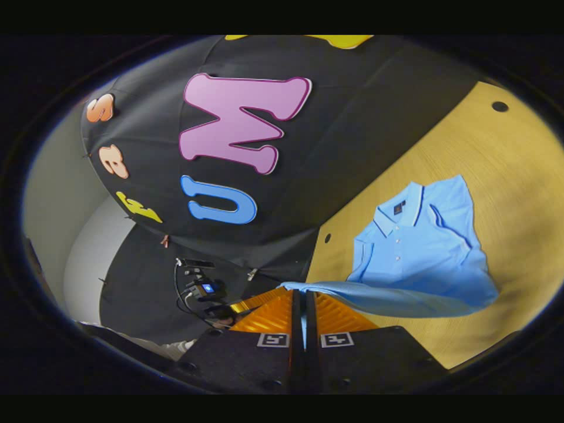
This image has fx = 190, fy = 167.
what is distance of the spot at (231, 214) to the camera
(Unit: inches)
30.0 inches.
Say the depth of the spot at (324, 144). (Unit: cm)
The depth is 46.9 centimeters.
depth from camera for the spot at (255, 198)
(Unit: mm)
Looks like 678 millimeters.
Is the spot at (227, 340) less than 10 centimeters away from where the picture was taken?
yes
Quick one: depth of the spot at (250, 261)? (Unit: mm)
1064 millimeters from the camera.
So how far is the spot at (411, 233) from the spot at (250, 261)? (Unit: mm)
roughly 919 millimeters
